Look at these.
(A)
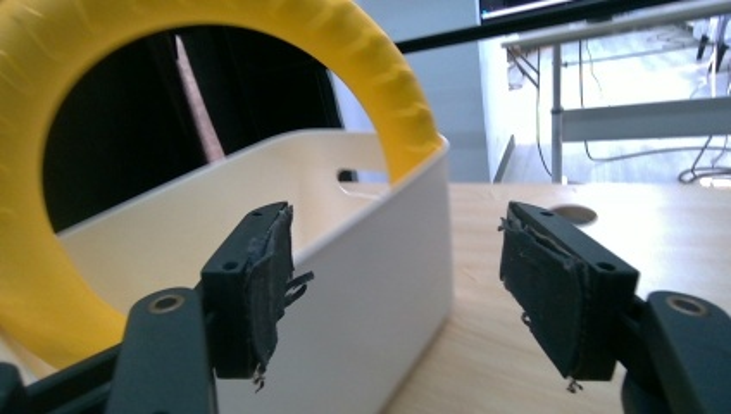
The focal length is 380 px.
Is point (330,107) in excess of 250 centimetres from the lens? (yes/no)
no
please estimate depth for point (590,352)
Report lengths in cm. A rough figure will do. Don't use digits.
seven centimetres
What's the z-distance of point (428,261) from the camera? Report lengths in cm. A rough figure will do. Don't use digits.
twenty-six centimetres
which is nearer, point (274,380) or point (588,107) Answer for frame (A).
point (274,380)
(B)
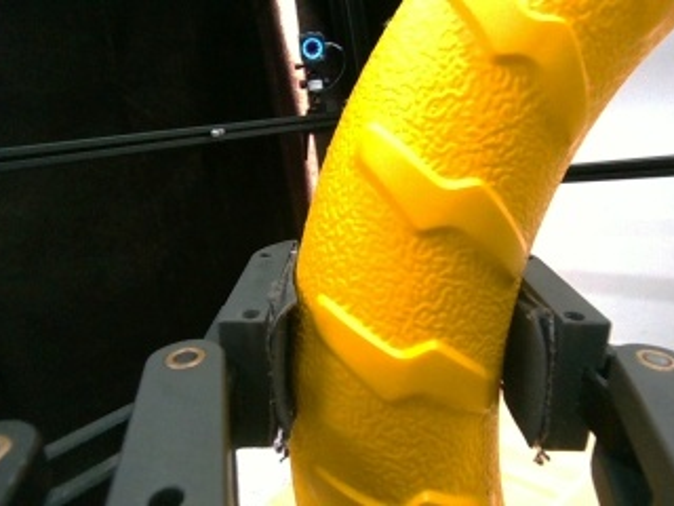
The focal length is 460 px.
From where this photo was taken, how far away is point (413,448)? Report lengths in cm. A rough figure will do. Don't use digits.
seven centimetres
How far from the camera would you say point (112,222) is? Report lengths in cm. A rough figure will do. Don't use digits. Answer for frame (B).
one hundred one centimetres
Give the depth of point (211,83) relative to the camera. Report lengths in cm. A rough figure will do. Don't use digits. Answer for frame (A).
one hundred forty-two centimetres
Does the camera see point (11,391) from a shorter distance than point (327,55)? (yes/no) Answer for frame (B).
yes
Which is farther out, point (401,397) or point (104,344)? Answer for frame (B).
point (104,344)
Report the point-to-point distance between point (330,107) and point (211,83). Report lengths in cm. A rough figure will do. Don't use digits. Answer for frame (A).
forty-seven centimetres
